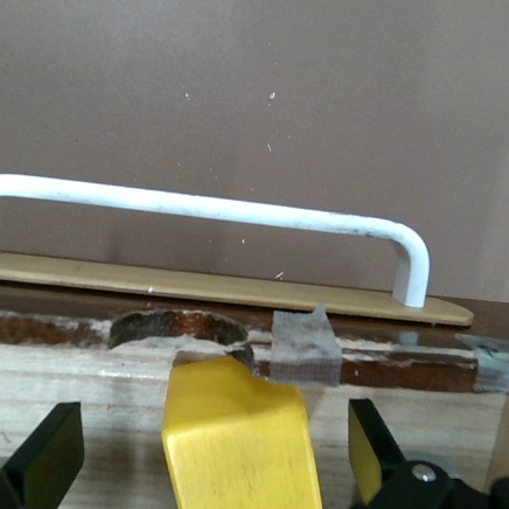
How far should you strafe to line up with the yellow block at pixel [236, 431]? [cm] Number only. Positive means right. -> +0.8
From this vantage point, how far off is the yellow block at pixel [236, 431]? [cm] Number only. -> 14.6
